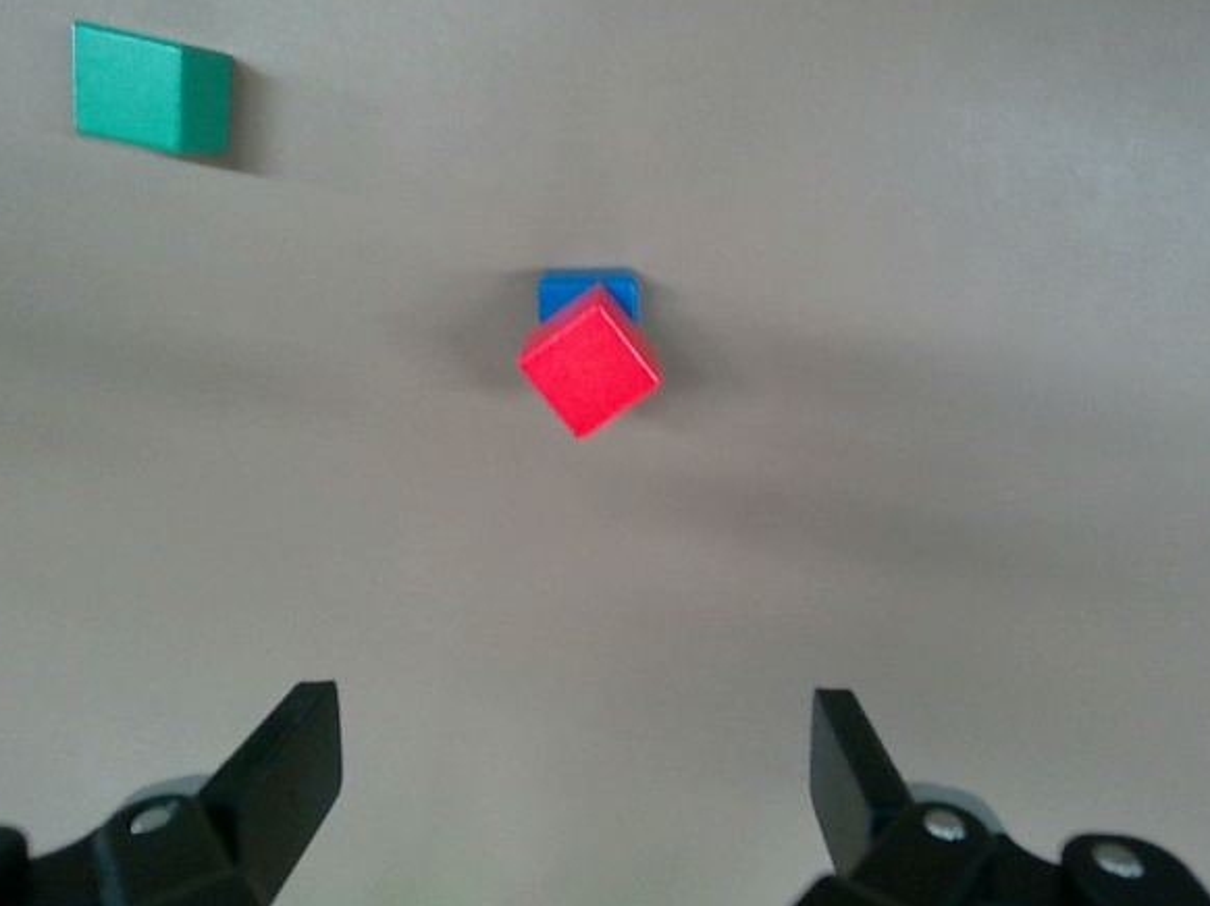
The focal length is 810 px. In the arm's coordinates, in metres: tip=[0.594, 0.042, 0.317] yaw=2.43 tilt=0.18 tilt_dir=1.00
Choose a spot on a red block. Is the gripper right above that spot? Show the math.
Red block: at (587, 358)
Going straight down, the gripper lands at: (596, 405)
Error right in the picture: about -0.003 m
Error up in the picture: about 0.022 m
Picture right, in the arm's axes = (cos(yaw), sin(yaw)) = (cos(2.43), sin(2.43)) = (-0.757, 0.653)
Picture up, in the arm's axes = (-sin(yaw), cos(yaw)) = (-0.653, -0.757)
Move = error right * picture right + error up * picture up = -0.003 * (-0.757, 0.653) + 0.022 * (-0.653, -0.757) = (-0.012, -0.019) m
Target = tip + move = (0.594, 0.042) + (-0.012, -0.019) = (0.582, 0.023) m
Distance to move = sqrt((-0.012)^2 + (-0.019)^2) = 0.022 m
Lined up (within 0.02 m)? 0.022 >= 0.02, so no
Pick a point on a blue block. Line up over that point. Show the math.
Blue block: at (560, 287)
Going straight down, the gripper lands at: (596, 405)
Error right in the picture: about -0.016 m
Error up in the picture: about 0.048 m
Picture right, in the arm's axes = (cos(yaw), sin(yaw)) = (cos(2.43), sin(2.43)) = (-0.757, 0.653)
Picture up, in the arm's axes = (-sin(yaw), cos(yaw)) = (-0.653, -0.757)
Move = error right * picture right + error up * picture up = -0.016 * (-0.757, 0.653) + 0.048 * (-0.653, -0.757) = (-0.019, -0.047) m
Target = tip + move = (0.594, 0.042) + (-0.019, -0.047) = (0.575, -0.005) m
Distance to move = sqrt((-0.019)^2 + (-0.047)^2) = 0.051 m
Lined up before moving (within 0.02 m)? 0.051 >= 0.02, so no
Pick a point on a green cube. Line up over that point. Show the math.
Green cube: at (144, 90)
Going straight down, the gripper lands at: (596, 405)
Error right in the picture: about -0.202 m
Error up in the picture: about 0.143 m
Picture right, in the arm's axes = (cos(yaw), sin(yaw)) = (cos(2.43), sin(2.43)) = (-0.757, 0.653)
Picture up, in the arm's axes = (-sin(yaw), cos(yaw)) = (-0.653, -0.757)
Move = error right * picture right + error up * picture up = -0.202 * (-0.757, 0.653) + 0.143 * (-0.653, -0.757) = (0.060, -0.240) m
Target = tip + move = (0.594, 0.042) + (0.060, -0.240) = (0.654, -0.198) m
Distance to move = sqrt(0.060^2 + (-0.240)^2) = 0.247 m
Lined up before moving (within 0.02 m)? 0.247 >= 0.02, so no
